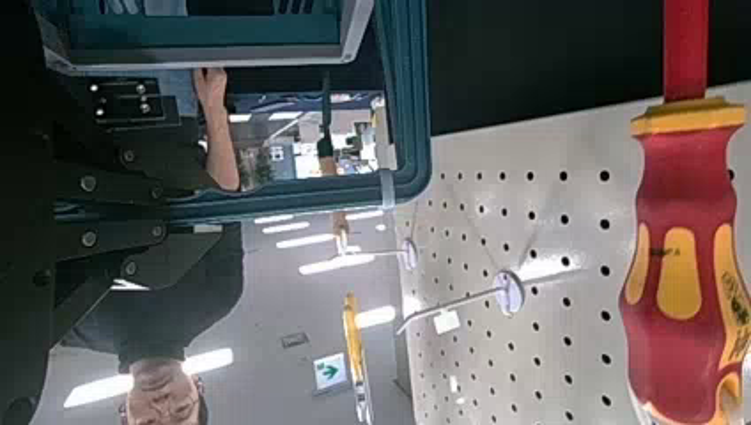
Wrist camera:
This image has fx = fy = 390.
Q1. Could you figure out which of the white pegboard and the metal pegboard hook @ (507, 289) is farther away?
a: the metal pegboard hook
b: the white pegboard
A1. a

